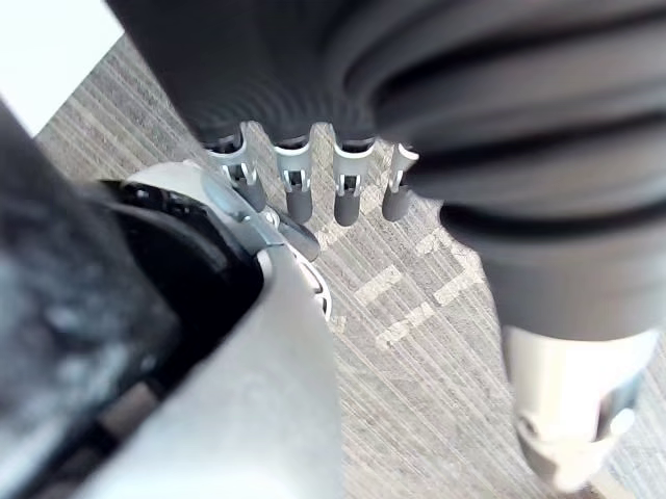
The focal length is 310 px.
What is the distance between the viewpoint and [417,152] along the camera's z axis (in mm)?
79

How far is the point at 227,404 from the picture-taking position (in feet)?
0.217

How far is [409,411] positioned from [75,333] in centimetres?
81.1

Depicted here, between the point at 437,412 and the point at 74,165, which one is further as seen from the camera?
the point at 437,412

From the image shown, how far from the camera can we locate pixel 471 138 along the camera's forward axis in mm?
67

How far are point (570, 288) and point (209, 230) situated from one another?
0.127 metres

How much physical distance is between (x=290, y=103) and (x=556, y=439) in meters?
0.145

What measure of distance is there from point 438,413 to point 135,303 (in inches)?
33.19

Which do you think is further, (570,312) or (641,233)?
(570,312)

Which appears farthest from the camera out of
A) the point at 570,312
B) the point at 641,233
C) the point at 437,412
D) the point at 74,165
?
the point at 437,412

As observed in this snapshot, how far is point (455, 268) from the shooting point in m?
0.684

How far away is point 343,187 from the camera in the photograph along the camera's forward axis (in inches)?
7.77

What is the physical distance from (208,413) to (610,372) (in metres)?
0.111

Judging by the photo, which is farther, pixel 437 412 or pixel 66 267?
pixel 437 412

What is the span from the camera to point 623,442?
88.5cm

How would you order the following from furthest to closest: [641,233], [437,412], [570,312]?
[437,412]
[570,312]
[641,233]

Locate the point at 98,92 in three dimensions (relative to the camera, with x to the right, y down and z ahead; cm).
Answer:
(-44.7, -30.6, 57.2)

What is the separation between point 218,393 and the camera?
6.6 cm

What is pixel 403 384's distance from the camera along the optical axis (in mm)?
739

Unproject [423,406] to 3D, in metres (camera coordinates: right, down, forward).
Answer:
(0.195, 0.360, 0.762)

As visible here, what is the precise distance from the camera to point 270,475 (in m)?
0.070

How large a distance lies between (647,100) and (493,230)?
0.111 ft

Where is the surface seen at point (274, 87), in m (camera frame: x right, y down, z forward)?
(-0.017, -0.043, 0.078)
